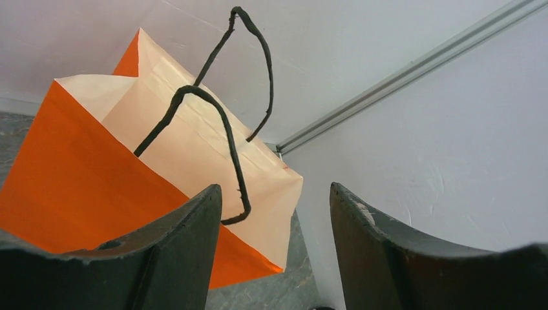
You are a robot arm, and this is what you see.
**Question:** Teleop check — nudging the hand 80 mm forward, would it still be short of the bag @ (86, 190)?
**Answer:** no

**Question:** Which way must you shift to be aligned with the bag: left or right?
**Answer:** left

